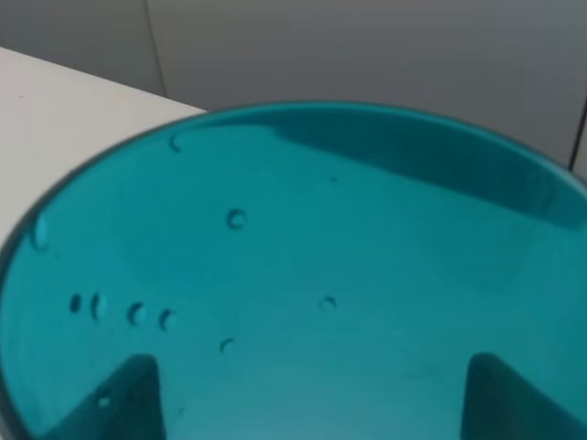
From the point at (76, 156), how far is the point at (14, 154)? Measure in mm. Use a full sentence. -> The point at (76, 156) and the point at (14, 154) are 39 mm apart.
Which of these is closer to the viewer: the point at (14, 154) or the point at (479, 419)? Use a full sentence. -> Of the point at (479, 419) and the point at (14, 154), the one nearer the lens is the point at (479, 419).
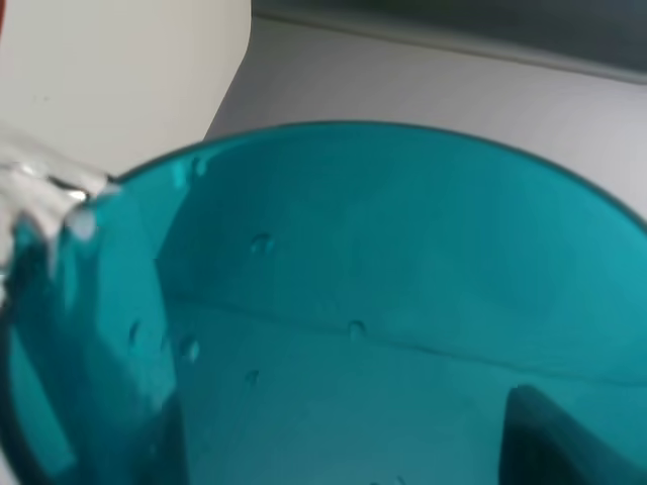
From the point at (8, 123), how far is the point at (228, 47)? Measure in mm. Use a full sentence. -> The point at (8, 123) and the point at (228, 47) are 277 mm apart.
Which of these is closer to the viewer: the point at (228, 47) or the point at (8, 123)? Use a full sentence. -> Of the point at (8, 123) and the point at (228, 47), the one nearer the lens is the point at (8, 123).
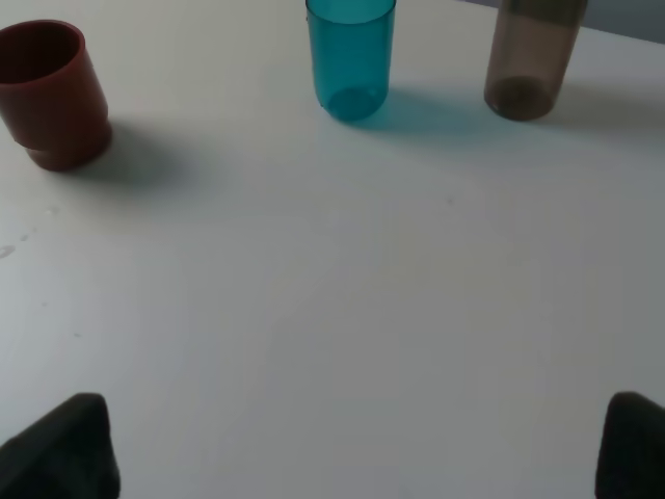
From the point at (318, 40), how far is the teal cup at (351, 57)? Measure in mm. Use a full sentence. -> The point at (318, 40) and the teal cup at (351, 57) are 23 mm apart.
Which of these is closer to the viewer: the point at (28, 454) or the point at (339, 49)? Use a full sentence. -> Of the point at (339, 49) and the point at (28, 454), the one nearer the lens is the point at (28, 454).
